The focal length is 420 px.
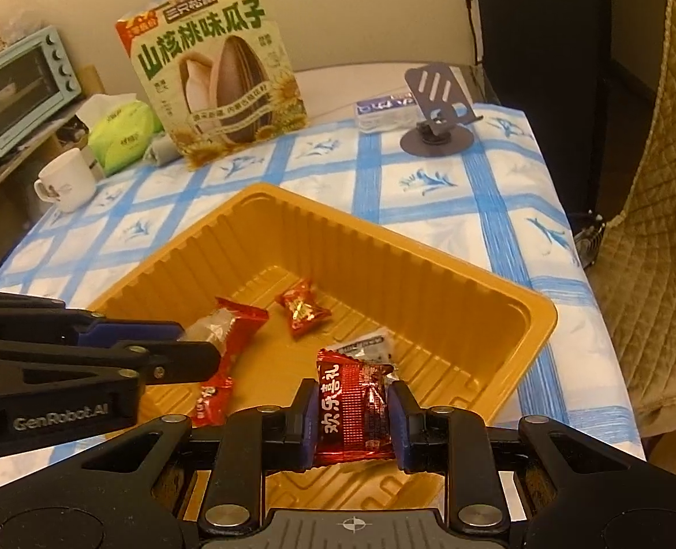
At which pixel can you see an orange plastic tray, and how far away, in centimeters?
[441,281], 24.8 centimeters

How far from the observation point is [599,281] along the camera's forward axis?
0.67m

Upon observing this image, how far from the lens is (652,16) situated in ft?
5.45

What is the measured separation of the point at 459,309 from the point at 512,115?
38.4 cm

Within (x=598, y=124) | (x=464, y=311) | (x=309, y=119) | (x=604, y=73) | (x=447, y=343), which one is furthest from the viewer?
(x=598, y=124)

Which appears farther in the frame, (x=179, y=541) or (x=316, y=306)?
(x=316, y=306)

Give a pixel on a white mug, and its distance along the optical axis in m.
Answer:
[66,183], 0.582 m

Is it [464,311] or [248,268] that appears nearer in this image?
[464,311]

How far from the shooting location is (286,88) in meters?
0.55

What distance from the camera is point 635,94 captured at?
6.946 feet

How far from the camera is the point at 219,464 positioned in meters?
0.07

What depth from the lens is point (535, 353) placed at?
18.8 cm

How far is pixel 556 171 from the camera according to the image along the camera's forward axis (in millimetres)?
903

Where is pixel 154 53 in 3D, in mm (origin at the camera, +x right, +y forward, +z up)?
(-233, 460, 279)

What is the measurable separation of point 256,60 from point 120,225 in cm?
28.0

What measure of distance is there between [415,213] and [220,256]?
0.18m

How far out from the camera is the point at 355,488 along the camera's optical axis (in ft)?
0.73

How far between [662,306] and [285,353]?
2.178 ft

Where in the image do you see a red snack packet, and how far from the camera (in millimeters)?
[352, 408], 133 millimeters

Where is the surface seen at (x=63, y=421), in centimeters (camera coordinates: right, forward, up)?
(-7.9, 10.0, -4.1)
